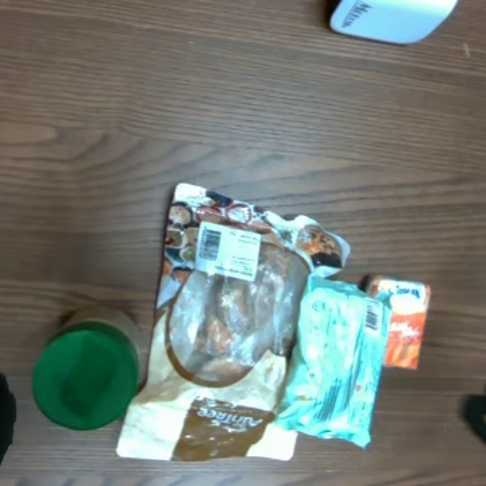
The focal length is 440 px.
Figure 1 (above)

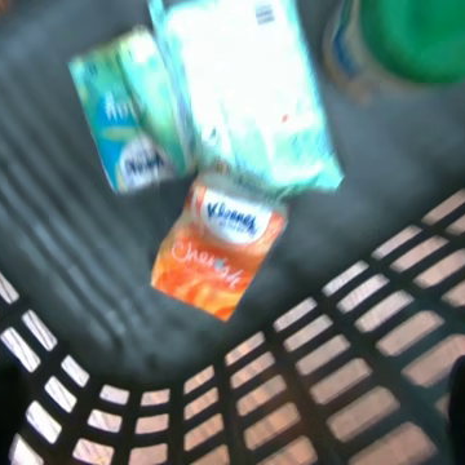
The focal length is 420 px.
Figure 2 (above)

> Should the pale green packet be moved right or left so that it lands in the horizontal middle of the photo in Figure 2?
Right
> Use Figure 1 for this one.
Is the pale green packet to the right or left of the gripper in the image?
Right
